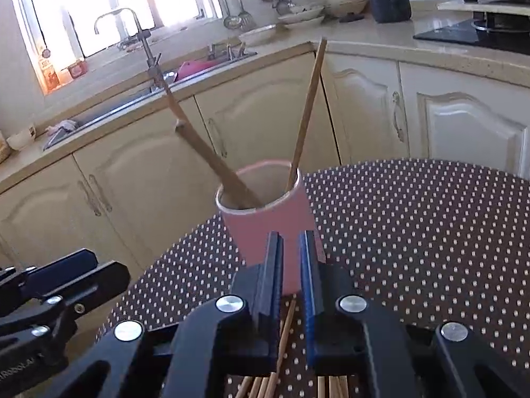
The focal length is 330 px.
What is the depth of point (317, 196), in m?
0.44
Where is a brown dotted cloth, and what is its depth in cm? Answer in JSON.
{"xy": [475, 246], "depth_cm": 28.2}
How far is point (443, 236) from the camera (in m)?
0.31
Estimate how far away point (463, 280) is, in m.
0.26
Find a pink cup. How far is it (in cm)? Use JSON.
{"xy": [287, 213], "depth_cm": 26.3}
